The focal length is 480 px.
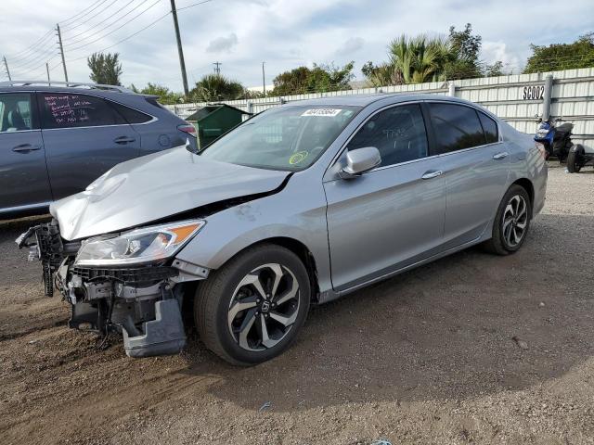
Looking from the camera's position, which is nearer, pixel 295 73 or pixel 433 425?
pixel 433 425

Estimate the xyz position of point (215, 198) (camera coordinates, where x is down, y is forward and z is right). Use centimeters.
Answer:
(-14, 273, -46)

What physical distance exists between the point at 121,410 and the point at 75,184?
3864 millimetres

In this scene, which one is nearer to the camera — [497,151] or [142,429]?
[142,429]

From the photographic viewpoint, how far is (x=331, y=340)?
10.7 feet

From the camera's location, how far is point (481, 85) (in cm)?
1234

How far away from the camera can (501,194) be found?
14.7 ft

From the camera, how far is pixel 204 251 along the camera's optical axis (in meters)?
2.56

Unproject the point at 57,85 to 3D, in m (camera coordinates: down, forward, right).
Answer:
(-1.67, 5.82, -2.92)

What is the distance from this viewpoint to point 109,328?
2.64 metres

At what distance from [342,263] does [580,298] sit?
2.11 m

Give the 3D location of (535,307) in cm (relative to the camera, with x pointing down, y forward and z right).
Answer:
(66, 372, 186)

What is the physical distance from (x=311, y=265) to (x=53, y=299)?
2.29 m

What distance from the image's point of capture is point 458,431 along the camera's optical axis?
7.80 feet

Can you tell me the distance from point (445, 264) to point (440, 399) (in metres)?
2.21

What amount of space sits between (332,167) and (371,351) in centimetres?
124

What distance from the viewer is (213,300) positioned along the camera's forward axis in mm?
2625

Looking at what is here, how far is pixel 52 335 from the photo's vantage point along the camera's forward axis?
3.36 m

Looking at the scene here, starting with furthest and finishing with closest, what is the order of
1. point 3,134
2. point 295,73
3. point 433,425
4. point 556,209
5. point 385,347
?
point 295,73 → point 556,209 → point 3,134 → point 385,347 → point 433,425

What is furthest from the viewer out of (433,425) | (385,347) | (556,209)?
(556,209)

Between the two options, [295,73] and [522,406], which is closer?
[522,406]

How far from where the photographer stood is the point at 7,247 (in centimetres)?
552

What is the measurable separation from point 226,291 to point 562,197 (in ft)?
21.8
